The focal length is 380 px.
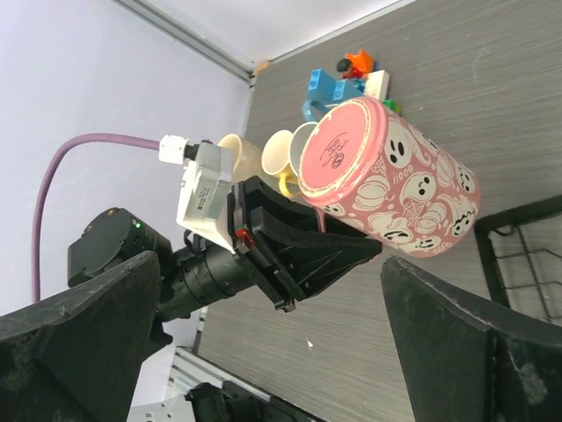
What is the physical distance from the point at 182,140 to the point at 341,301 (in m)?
0.411

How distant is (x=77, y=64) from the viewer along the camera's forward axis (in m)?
0.761

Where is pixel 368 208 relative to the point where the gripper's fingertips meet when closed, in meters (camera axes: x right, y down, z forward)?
(0.063, -0.021, 0.105)

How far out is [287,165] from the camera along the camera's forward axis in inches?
24.84

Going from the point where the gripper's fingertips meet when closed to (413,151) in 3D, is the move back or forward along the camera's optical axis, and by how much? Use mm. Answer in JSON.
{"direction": "forward", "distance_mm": 102}

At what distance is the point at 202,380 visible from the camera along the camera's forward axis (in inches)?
31.60

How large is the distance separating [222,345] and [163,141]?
60.5 centimetres

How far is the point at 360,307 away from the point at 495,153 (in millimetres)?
282

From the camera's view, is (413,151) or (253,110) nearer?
(413,151)

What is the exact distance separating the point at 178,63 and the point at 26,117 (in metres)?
0.359

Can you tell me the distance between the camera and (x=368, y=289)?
0.572 m

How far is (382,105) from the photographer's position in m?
0.250

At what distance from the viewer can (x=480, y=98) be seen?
525 mm

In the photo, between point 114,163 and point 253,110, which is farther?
point 253,110

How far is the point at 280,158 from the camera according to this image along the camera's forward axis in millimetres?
658

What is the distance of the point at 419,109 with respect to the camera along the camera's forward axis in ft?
1.942

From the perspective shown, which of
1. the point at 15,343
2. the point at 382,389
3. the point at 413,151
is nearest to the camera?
the point at 15,343

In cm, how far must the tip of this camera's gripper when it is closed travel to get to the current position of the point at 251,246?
14.1

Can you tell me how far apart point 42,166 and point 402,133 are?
715mm

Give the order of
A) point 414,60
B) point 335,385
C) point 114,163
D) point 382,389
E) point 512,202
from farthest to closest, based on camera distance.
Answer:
point 114,163
point 414,60
point 335,385
point 382,389
point 512,202

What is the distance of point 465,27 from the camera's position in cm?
56.9

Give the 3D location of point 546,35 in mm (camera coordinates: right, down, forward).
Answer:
(337, -222, 483)

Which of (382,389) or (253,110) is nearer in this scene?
(382,389)

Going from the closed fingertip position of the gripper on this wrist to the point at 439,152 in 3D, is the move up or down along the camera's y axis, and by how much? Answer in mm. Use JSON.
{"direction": "up", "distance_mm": 62}

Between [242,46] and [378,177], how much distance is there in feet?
2.626

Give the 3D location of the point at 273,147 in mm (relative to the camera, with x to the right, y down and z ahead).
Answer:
(-13, -112, 673)

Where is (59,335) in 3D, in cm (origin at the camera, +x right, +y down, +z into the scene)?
(-4.7, 2.6, 7.9)
